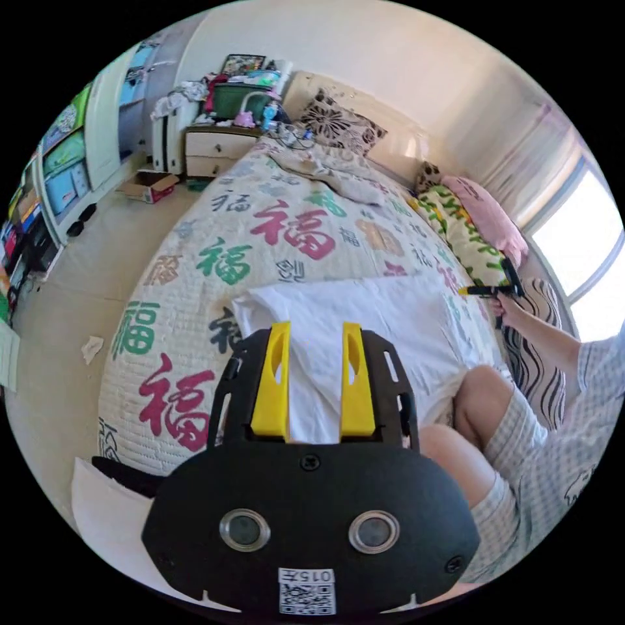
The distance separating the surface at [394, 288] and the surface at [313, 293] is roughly 22.6cm.
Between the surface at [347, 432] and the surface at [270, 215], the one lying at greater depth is the surface at [270, 215].
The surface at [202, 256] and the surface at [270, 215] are 20.4cm apart.
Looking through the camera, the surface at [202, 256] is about 28.8cm away.
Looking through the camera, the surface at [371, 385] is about 7.7cm away.
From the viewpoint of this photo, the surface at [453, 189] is 94.7cm away.
